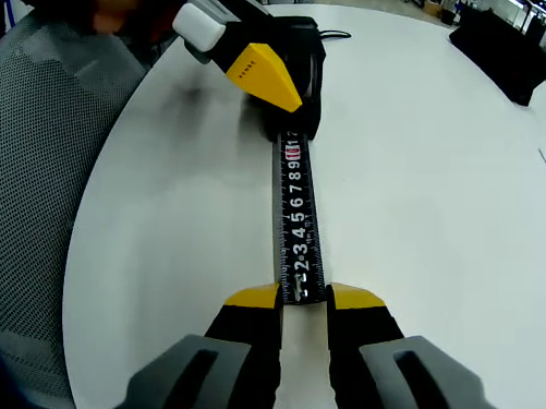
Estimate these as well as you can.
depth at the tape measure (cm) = 12
